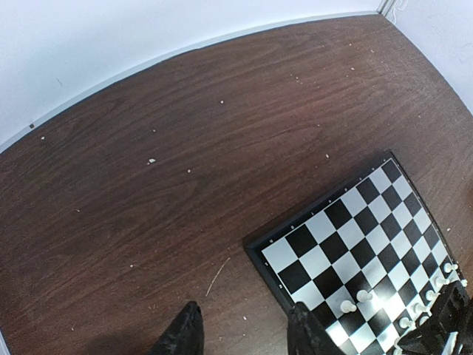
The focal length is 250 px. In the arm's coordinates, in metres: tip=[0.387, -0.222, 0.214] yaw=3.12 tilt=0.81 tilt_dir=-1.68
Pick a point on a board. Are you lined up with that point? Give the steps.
Board: pixel (372, 238)
Going straight down, the gripper lands at: (230, 291)
Error right in the picture ≈ 0.189 m
Error up in the picture ≈ 0.060 m
Picture right, in the arm's axes = (cos(yaw), sin(yaw)) = (cos(3.12), sin(3.12)) = (-1.000, 0.022)
Picture up, in the arm's axes = (-sin(yaw), cos(yaw)) = (-0.022, -1.000)
Move = error right × picture right + error up × picture up = 0.189 × (-1.000, 0.022) + 0.060 × (-0.022, -1.000) = (-0.190, -0.056) m
Goal = tip + move = (0.387, -0.222) + (-0.190, -0.056) = (0.197, -0.278) m
Length of the move = √((-0.190)² + (-0.056)²) = 0.198 m
Lined up (within 0.02 m)? 0.198 ≥ 0.02, so no
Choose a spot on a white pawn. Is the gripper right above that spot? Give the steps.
White pawn: pixel (347, 307)
Going straight down, the gripper lands at: (230, 291)
Error right in the picture ≈ 0.145 m
Error up in the picture ≈ -0.027 m
Picture right, in the arm's axes = (cos(yaw), sin(yaw)) = (cos(3.12), sin(3.12)) = (-1.000, 0.022)
Picture up, in the arm's axes = (-sin(yaw), cos(yaw)) = (-0.022, -1.000)
Move = error right × picture right + error up × picture up = 0.145 × (-1.000, 0.022) + (-0.027) × (-0.022, -1.000) = (-0.144, 0.030) m
Goal = tip + move = (0.387, -0.222) + (-0.144, 0.030) = (0.243, -0.192) m
Length of the move = √((-0.144)² + 0.030²) = 0.147 m
Lined up (within 0.02 m)? 0.147 ≥ 0.02, so no
